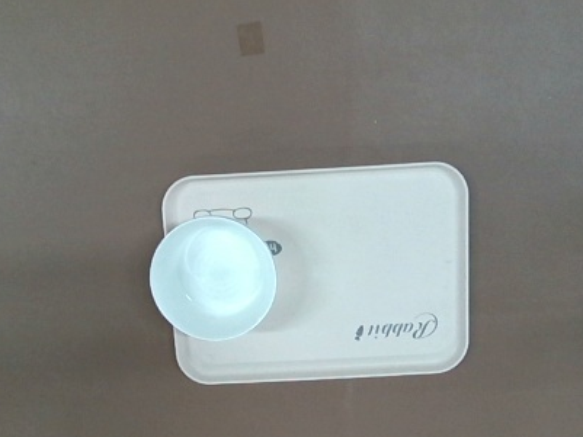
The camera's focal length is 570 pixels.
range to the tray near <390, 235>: 58 cm
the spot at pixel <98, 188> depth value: 57 cm
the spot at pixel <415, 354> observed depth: 59 cm
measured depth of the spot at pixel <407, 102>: 56 cm
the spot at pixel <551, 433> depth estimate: 60 cm
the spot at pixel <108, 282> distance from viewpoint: 58 cm
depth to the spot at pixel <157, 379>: 60 cm
